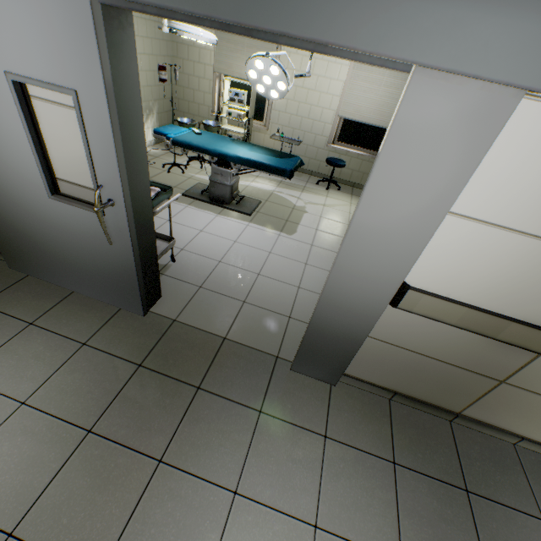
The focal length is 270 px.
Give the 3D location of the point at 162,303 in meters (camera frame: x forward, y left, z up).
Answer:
(2.64, 1.05, -0.32)

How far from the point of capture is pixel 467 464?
1.99 metres

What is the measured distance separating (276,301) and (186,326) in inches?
38.3

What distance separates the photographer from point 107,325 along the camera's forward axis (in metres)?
2.34

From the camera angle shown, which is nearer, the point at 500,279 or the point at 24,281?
the point at 500,279

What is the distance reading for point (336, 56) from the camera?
1.10 metres

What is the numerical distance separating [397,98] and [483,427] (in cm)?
538

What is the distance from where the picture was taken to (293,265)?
3.49 metres

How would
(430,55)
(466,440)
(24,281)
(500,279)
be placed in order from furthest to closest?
(24,281) → (466,440) → (500,279) → (430,55)

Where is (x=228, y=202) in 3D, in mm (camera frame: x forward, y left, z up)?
(4367, 676, 1099)

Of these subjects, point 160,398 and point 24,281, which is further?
point 24,281

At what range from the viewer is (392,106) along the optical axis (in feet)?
16.9

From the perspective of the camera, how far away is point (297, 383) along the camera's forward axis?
88.3 inches

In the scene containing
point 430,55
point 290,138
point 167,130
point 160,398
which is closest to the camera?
point 430,55

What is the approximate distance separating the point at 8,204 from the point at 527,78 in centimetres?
313

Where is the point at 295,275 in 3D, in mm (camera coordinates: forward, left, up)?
(3332, -307, -68)

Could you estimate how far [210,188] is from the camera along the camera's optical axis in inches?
170

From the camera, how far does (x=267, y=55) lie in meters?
3.24

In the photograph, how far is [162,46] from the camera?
5.37 m

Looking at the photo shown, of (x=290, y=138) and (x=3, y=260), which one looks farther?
(x=290, y=138)

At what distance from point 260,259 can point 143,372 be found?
1.88 m

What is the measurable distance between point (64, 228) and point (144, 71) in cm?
469

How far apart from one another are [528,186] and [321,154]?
5.31 meters
